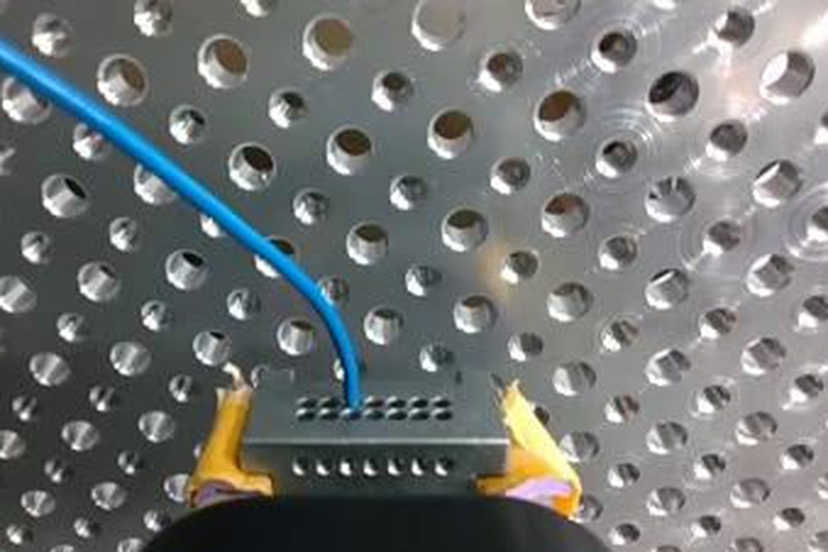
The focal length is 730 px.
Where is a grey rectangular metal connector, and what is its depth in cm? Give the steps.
Location: (414, 445)
Edges: (245, 434), (506, 434)
Span in pixels = 506 - 245 = 261 px
True span ≈ 4.0 cm
Distance from the camera = focal length · true span / span in pixels = 730 · 4.0 / 261 = 11.2 cm
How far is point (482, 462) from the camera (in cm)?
11.3
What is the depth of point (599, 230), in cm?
15.0
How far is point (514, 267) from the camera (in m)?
0.158
